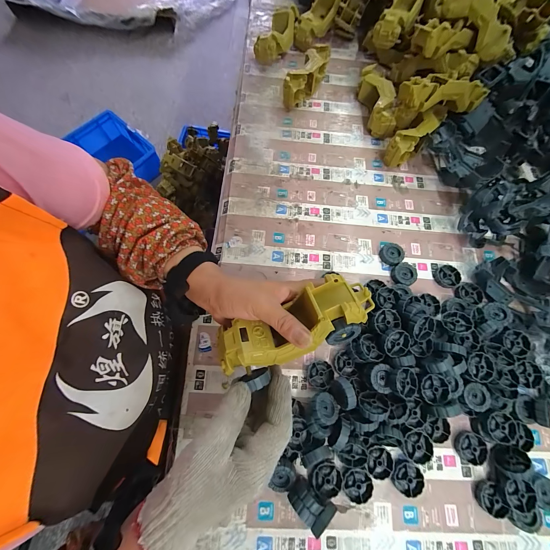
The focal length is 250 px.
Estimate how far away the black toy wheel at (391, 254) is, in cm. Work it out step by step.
Endpoints: (378, 254), (404, 254)
Actual size ≈ 4.6 cm
Size in pixels = 404 - 378 = 26 px
Depth = focal length * actual size / size in pixels = 250 * 4.6 / 26 = 44.2 cm
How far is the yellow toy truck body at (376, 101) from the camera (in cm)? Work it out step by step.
Endpoints: (366, 66), (389, 136)
Actual size ≈ 15.9 cm
Size in pixels = sqrt((389 - 366)^2 + (136 - 66)^2) = 74 px
Depth = focal length * actual size / size in pixels = 250 * 15.9 / 74 = 53.7 cm
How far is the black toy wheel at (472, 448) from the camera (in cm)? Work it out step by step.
Endpoints: (471, 431), (471, 465)
Actual size ≈ 4.7 cm
Size in pixels = 465 - 431 = 34 px
Depth = focal length * actual size / size in pixels = 250 * 4.7 / 34 = 34.6 cm
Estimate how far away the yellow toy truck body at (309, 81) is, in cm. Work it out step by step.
Endpoints: (330, 48), (282, 103)
Actual size ≈ 16.0 cm
Size in pixels = sqrt((330 - 282)^2 + (103 - 48)^2) = 73 px
Depth = focal length * actual size / size in pixels = 250 * 16.0 / 73 = 54.8 cm
